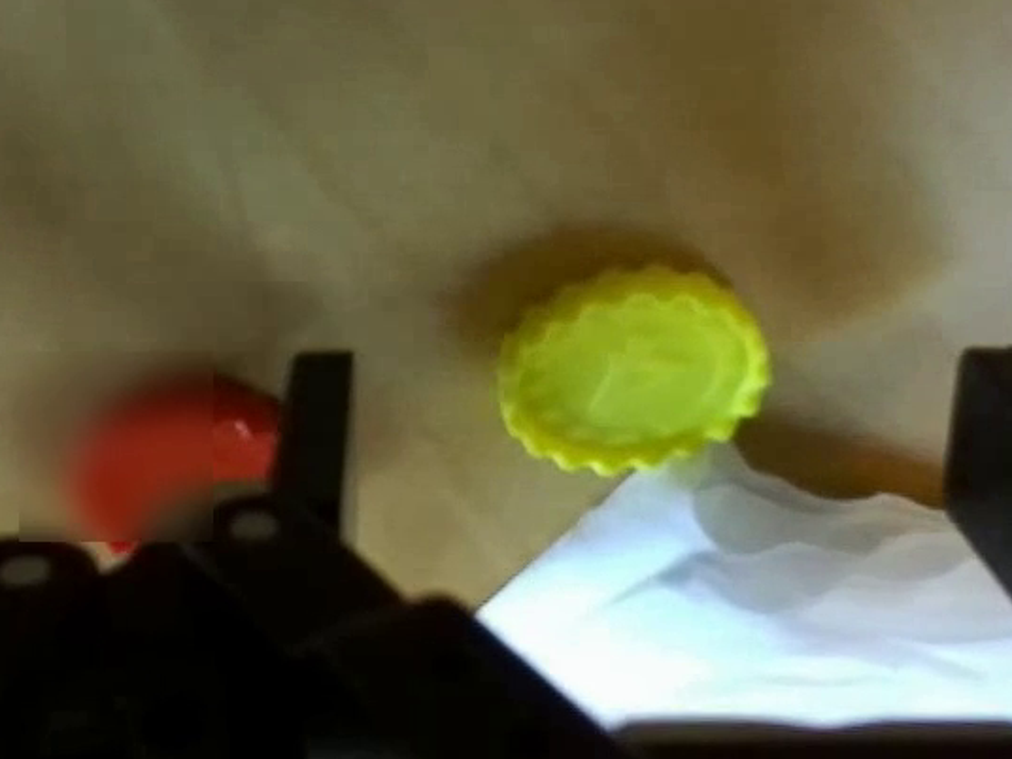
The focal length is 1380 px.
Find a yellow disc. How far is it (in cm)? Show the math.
Location: (637, 355)
Edge pixels: (503, 412), (758, 327)
Size in the image = √((758 − 503)² + (412 − 327)²) = 269 px
Real size ≈ 3.2 cm
Depth = focal length × real size / size in the image = 1380 × 3.2 / 269 = 16.4 cm
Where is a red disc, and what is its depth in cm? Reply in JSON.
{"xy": [184, 437], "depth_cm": 16.8}
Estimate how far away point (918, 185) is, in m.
0.15
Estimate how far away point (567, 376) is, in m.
0.17
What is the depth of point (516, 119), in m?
0.14
